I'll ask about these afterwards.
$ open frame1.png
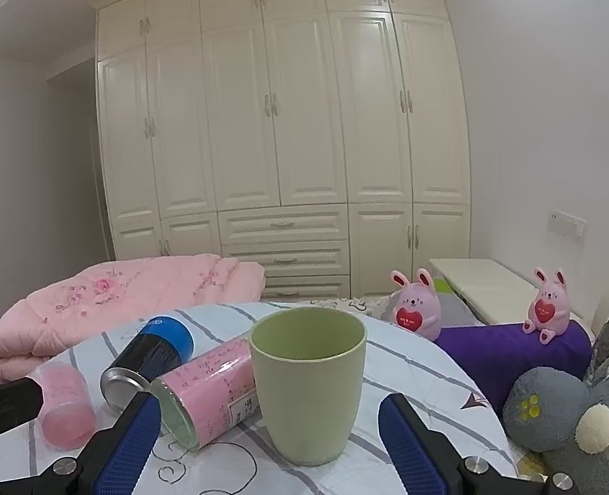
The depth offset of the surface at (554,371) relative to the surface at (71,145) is -2.24 meters.
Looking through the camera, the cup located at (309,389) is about 0.18 meters away.
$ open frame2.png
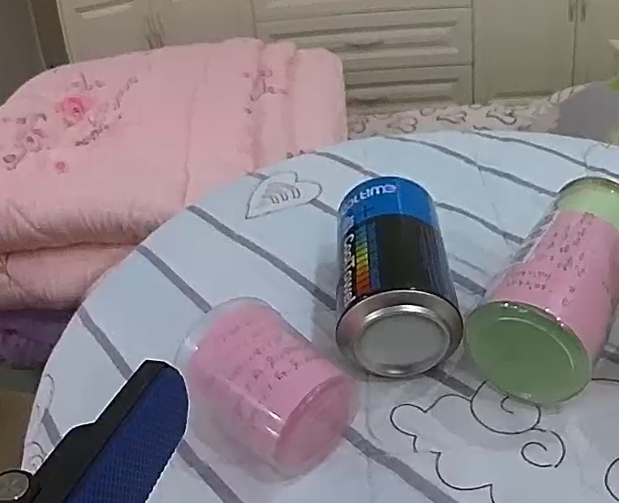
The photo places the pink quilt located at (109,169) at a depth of 0.91 meters.
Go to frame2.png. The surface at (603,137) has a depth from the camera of 1.11 meters.
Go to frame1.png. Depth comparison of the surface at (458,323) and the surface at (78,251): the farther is the surface at (78,251).
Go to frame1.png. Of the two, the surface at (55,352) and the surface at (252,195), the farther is the surface at (252,195).
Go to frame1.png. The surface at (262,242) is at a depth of 2.05 meters.
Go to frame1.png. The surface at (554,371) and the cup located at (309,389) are 0.65 meters apart.
